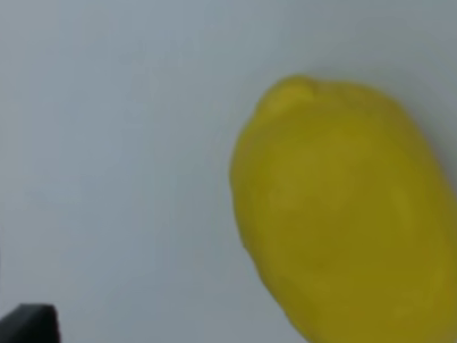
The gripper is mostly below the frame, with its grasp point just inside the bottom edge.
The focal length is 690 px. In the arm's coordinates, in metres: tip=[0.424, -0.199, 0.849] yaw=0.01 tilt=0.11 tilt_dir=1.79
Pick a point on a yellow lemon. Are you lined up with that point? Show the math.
Yellow lemon: pixel (356, 225)
Spot straight below the gripper: (286, 205)
Offset right in the picture ≈ 0.018 m
Offset up in the picture ≈ -0.005 m
Picture right, in the arm's axes = (cos(yaw), sin(yaw)) = (cos(0.01), sin(0.01)) = (1.000, 0.010)
Picture up, in the arm's axes = (-sin(yaw), cos(yaw)) = (-0.010, 1.000)
Move = offset right × picture right + offset up × picture up = 0.018 × (1.000, 0.010) + (-0.005) × (-0.010, 1.000) = (0.018, -0.005) m
Goal = tip + move = (0.424, -0.199) + (0.018, -0.005) = (0.442, -0.204) m
Distance to move = √(0.018² + (-0.005)²) = 0.019 m
Lined up (within 0.02 m)? 0.019 < 0.02, so yes
